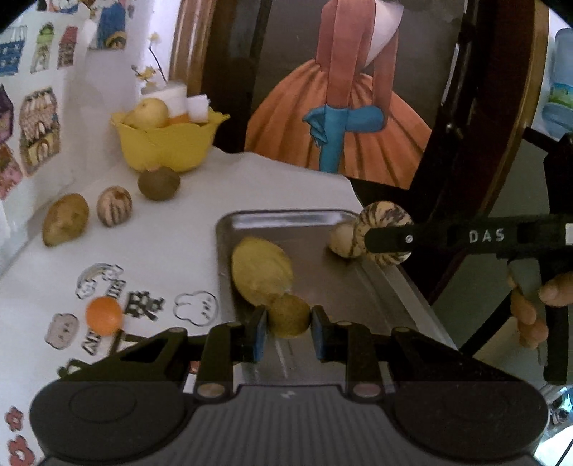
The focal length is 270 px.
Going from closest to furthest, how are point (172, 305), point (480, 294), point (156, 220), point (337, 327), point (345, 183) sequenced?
point (337, 327) → point (172, 305) → point (156, 220) → point (345, 183) → point (480, 294)

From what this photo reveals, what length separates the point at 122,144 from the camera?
356 millimetres

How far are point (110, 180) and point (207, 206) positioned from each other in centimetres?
19.4

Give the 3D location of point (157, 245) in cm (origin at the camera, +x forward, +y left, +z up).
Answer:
(27.4, 14.7, 0.3)

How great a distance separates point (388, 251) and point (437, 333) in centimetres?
12.4

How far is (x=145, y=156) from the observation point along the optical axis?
1.174 ft

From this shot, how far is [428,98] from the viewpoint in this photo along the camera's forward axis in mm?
668

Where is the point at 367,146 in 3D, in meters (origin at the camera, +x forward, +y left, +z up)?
(0.771, -0.253, 0.320)

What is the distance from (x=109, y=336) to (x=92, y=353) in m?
0.022

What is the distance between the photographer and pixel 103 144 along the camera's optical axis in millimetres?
358

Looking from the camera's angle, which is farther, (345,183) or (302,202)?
(345,183)

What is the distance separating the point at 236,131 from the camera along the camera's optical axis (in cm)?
72.3

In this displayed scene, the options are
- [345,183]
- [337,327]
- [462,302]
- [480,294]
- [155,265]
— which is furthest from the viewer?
[462,302]

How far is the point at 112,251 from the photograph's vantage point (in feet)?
0.814

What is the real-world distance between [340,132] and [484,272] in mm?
615

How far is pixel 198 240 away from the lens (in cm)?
29.7

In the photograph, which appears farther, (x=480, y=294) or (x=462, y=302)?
(x=462, y=302)

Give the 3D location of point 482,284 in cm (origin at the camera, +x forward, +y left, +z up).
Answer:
(64.0, -58.8, -10.9)

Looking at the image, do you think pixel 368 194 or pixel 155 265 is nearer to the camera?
pixel 155 265

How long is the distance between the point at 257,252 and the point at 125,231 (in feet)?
0.603

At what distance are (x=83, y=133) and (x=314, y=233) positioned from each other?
38.9 centimetres

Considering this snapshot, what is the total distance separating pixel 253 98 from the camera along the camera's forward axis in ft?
2.171

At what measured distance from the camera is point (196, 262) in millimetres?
268
